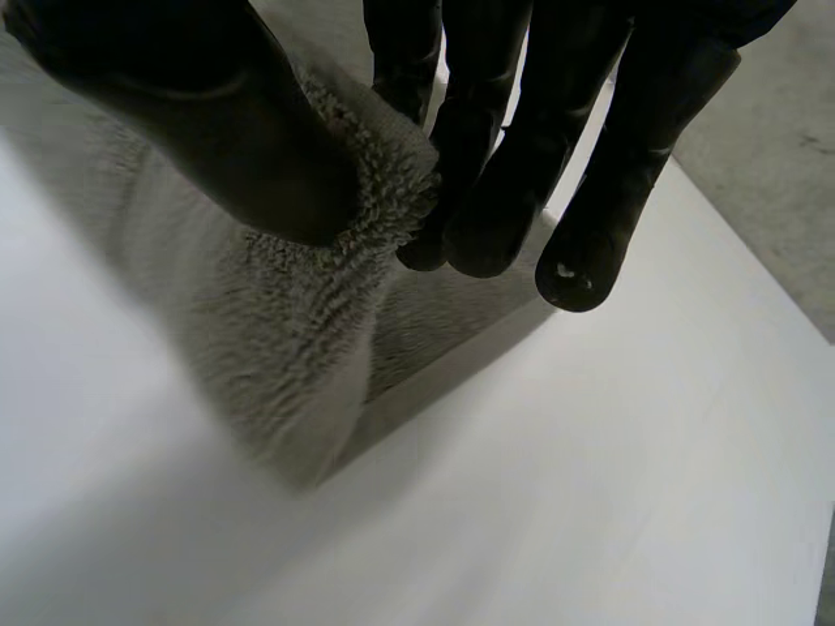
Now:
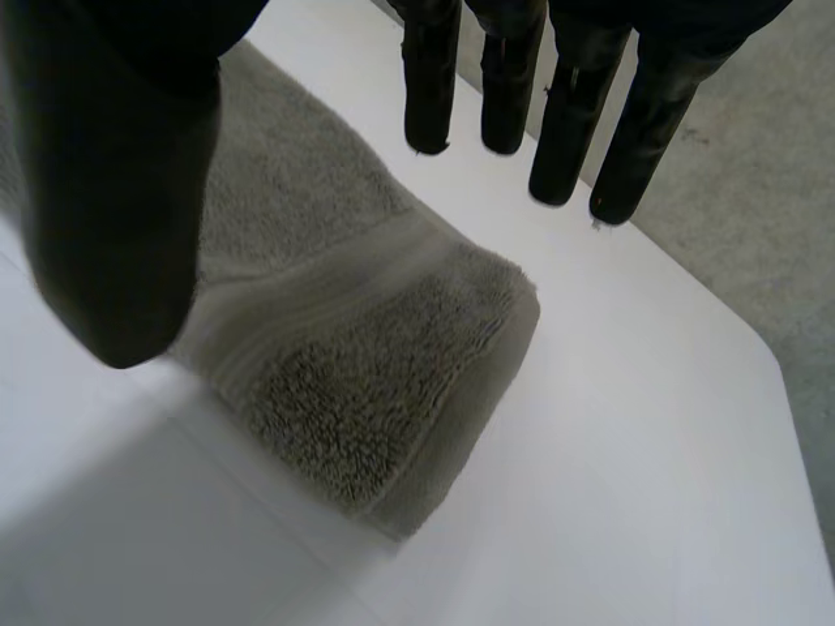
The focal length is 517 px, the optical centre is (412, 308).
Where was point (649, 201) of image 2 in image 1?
[750, 205]
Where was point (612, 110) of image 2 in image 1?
[729, 106]
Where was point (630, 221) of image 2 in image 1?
[726, 222]
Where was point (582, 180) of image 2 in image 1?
[683, 174]
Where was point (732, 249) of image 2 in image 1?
[831, 267]
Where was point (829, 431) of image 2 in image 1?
out of view
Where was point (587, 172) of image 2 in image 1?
[690, 167]
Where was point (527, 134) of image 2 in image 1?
hidden
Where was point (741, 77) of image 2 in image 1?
out of view
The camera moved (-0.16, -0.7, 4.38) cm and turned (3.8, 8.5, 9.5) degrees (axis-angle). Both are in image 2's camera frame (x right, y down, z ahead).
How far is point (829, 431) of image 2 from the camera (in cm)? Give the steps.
Same point in image 1: out of view, so can't triangulate
Depth ≈ 59.1 cm
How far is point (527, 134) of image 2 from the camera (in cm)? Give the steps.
Same point in image 1: hidden, so can't triangulate
Depth ≈ 60.2 cm
